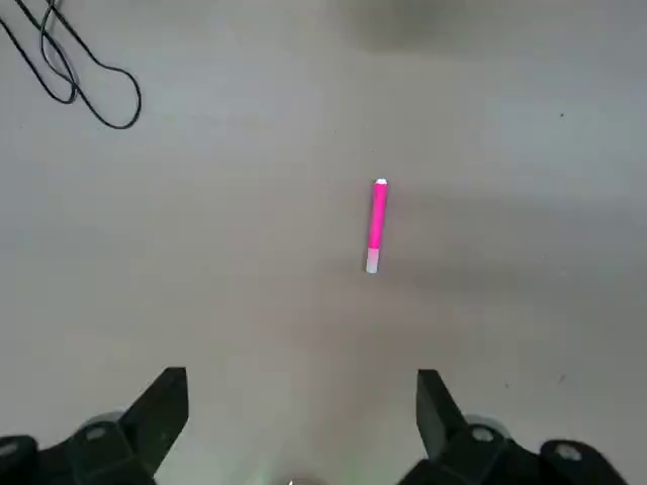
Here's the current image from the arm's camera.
Measured from the camera, the spot at column 9, row 292 is 594 mm away.
The z-distance from the camera to the spot at column 471, row 299 is 578 mm.
Seen from the camera, the spot at column 255, row 106 lies at a depth of 519 mm.
